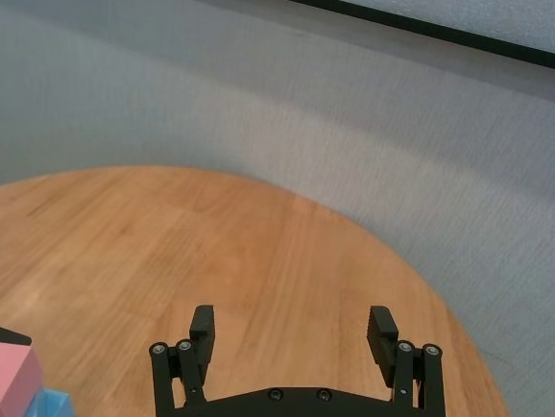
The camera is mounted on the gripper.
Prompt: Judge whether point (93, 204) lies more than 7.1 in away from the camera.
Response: yes

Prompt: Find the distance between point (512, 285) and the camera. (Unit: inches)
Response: about 18 in

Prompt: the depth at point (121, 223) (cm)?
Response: about 42 cm

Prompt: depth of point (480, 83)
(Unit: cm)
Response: about 39 cm

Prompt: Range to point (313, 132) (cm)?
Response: about 50 cm

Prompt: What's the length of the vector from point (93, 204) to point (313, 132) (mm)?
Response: about 286 mm

